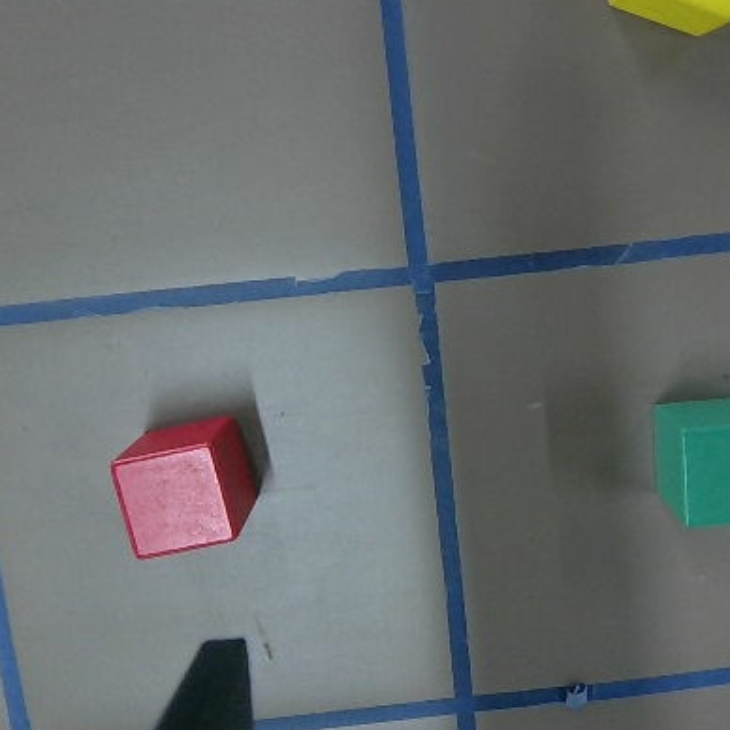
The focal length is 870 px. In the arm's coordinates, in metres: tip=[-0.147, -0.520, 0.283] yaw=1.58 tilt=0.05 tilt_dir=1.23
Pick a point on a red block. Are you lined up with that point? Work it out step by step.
Red block: pixel (183, 478)
Where the gripper would land: (445, 380)
Error right in the picture ≈ -0.122 m
Error up in the picture ≈ -0.033 m
Picture right, in the arm's axes = (cos(yaw), sin(yaw)) = (cos(1.58), sin(1.58)) = (-0.009, 1.000)
Picture up, in the arm's axes = (-sin(yaw), cos(yaw)) = (-1.000, -0.009)
Move = error right × picture right + error up × picture up = -0.122 × (-0.009, 1.000) + (-0.033) × (-1.000, -0.009) = (0.034, -0.122) m
Target = tip + move = (-0.147, -0.520) + (0.034, -0.122) = (-0.113, -0.642) m
Length of the move = √(0.034² + (-0.122)²) = 0.127 m
Lined up (within 0.02 m)? 0.127 ≥ 0.02, so no
